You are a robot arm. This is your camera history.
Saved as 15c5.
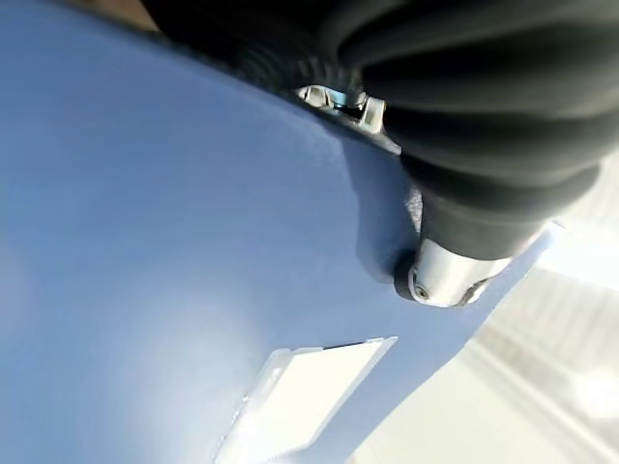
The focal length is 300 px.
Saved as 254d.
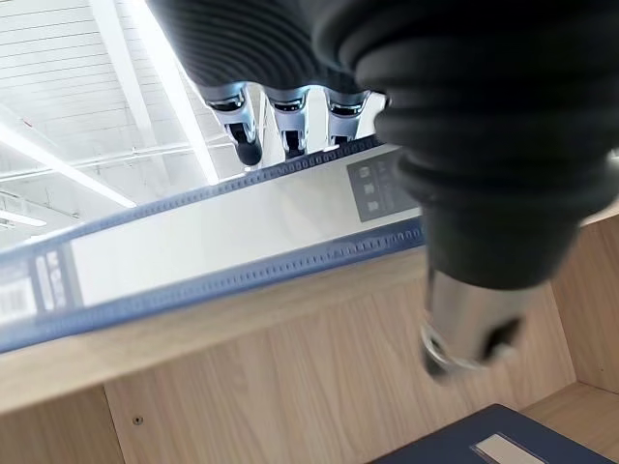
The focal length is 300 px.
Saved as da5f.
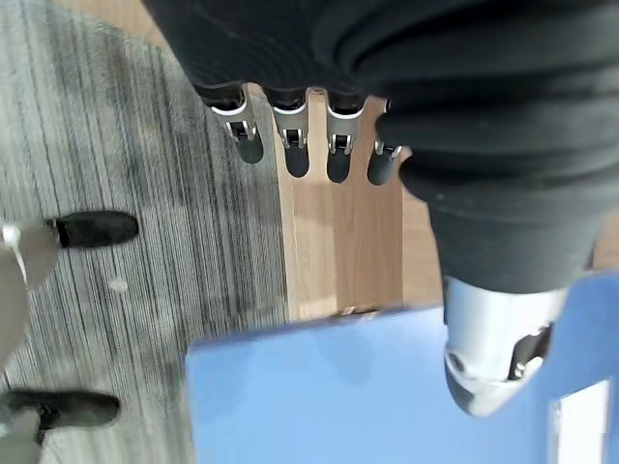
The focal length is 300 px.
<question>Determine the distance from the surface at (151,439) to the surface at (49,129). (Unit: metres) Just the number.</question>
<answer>0.610</answer>
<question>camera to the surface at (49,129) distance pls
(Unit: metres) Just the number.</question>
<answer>0.492</answer>
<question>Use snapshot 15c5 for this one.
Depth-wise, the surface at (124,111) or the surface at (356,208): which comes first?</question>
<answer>surface at (124,111)</answer>
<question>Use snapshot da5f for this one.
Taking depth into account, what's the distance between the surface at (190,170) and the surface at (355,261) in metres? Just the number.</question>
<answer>0.442</answer>
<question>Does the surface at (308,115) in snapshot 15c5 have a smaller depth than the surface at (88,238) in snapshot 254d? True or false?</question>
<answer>True.</answer>
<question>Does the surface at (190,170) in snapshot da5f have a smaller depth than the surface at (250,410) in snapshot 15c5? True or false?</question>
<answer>False.</answer>
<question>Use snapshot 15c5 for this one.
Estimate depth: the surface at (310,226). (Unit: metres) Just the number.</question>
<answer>0.098</answer>
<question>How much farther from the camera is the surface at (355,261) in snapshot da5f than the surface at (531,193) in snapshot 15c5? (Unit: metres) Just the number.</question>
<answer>0.729</answer>
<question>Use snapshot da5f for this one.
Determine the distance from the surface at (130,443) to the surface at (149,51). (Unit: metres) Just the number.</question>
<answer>0.752</answer>
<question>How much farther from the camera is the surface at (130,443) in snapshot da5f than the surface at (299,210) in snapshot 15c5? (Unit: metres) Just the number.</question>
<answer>0.510</answer>
